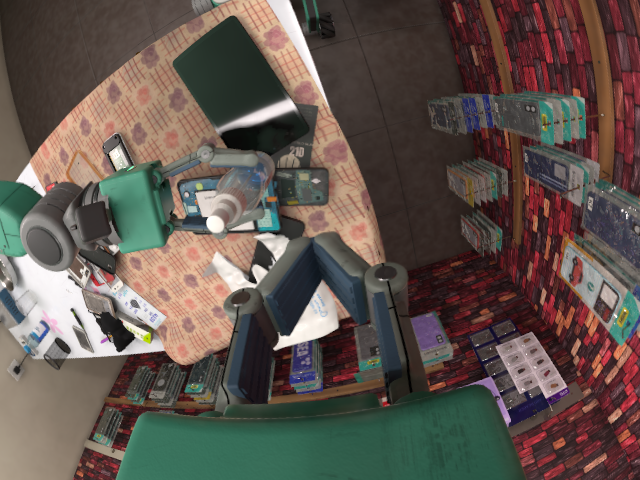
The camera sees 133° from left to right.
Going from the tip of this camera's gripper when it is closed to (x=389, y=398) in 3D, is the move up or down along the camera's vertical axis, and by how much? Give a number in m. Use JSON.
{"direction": "down", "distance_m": 0.033}

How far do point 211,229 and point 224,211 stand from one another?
0.60 inches

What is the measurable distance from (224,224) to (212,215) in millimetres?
10

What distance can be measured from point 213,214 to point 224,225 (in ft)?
0.034

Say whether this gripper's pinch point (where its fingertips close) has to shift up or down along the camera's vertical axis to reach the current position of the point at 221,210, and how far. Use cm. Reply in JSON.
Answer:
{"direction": "up", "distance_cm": 3.1}

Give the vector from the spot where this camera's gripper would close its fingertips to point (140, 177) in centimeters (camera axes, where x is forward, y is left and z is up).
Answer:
(6.1, 14.5, 6.2)

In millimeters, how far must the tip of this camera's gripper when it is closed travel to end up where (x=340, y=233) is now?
334

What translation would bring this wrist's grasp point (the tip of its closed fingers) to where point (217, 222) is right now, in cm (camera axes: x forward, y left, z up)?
(4.5, 6.6, 2.3)

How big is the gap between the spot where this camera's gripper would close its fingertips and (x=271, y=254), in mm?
349

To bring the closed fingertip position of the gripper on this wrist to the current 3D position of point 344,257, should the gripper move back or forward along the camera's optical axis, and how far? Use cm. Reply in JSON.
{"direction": "back", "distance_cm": 2.1}

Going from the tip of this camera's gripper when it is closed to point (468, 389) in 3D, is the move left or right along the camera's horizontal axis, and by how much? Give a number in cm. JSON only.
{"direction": "right", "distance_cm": 2.6}

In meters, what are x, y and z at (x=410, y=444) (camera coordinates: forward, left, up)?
(0.031, -0.013, -0.030)

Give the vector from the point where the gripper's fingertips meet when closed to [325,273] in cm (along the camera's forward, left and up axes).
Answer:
(-0.5, -0.3, -0.3)

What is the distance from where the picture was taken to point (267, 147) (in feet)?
1.238

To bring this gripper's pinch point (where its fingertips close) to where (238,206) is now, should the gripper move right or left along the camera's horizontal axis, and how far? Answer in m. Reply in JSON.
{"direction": "left", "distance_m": 0.058}

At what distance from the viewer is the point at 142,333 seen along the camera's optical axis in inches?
22.17

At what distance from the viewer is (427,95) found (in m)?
1.001

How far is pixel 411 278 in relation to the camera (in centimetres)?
136.8

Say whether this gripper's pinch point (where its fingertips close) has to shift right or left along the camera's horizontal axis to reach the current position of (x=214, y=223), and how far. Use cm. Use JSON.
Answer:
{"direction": "left", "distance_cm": 6.8}

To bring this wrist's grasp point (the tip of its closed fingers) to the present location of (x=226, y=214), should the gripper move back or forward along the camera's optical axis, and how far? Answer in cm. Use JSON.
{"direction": "forward", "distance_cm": 5.3}
